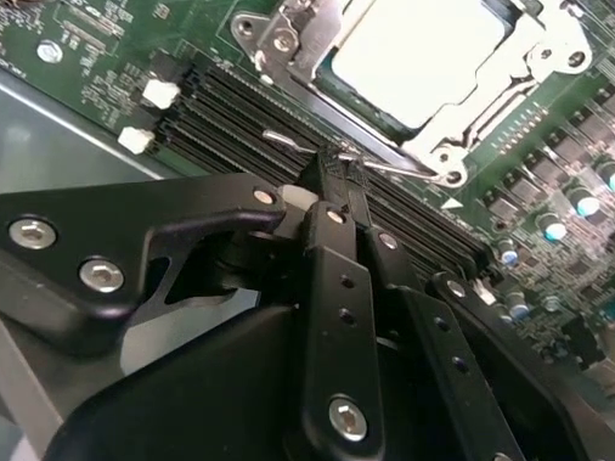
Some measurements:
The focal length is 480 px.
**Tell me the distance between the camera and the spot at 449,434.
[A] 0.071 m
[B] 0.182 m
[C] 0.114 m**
A

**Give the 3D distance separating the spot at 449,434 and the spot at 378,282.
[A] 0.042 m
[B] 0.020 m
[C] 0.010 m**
A

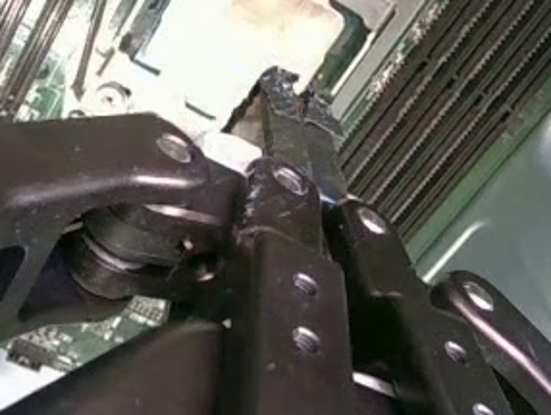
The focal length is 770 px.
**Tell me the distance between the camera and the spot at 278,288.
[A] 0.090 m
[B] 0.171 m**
A

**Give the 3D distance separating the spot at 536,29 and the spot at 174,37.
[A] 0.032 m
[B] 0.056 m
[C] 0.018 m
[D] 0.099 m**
D

